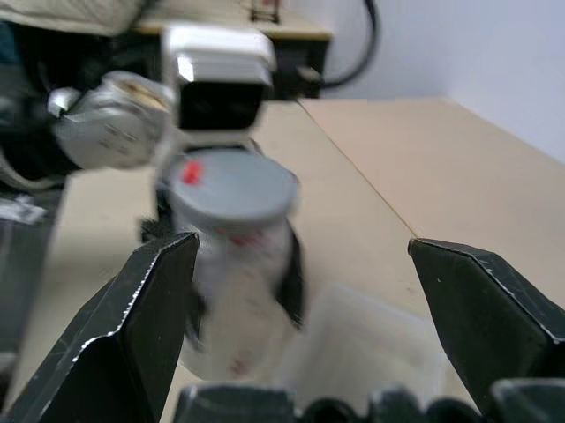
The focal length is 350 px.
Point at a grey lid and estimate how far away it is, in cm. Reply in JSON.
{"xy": [244, 191], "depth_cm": 12.8}
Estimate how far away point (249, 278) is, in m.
0.13
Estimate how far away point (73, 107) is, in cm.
22.7
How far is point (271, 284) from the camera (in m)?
0.14
